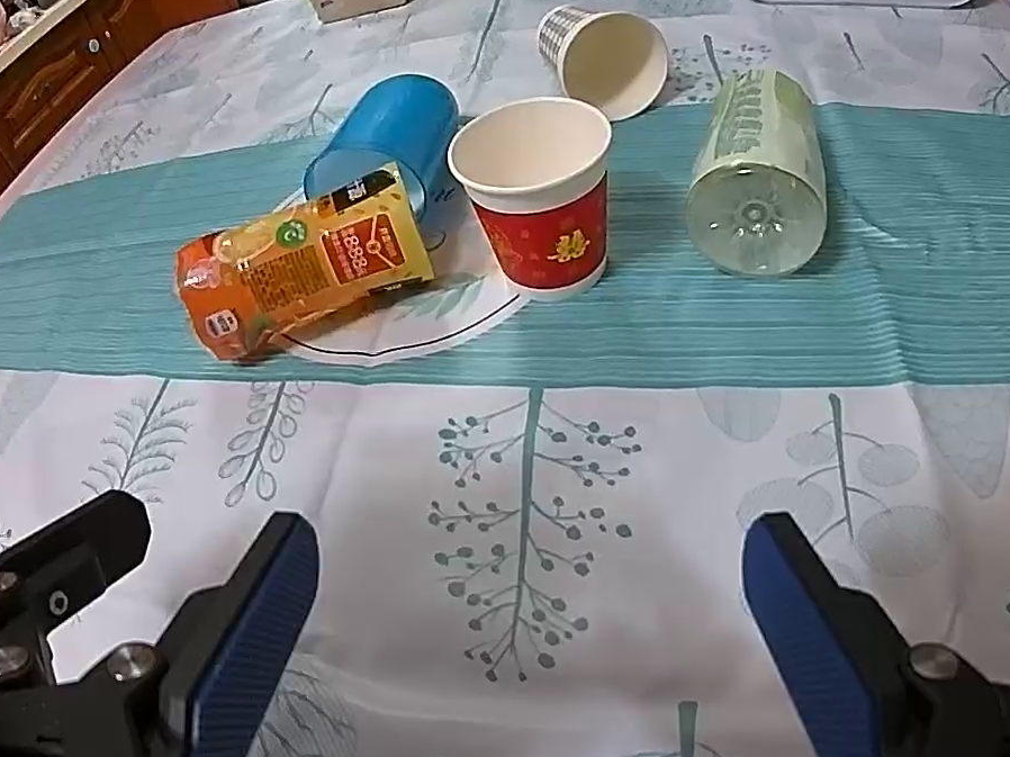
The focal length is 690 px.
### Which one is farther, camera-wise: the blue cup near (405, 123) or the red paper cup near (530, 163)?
blue cup

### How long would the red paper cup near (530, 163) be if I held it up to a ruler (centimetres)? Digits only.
9.0

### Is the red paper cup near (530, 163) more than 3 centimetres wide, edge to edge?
yes

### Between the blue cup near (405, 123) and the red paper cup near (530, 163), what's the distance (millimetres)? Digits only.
102

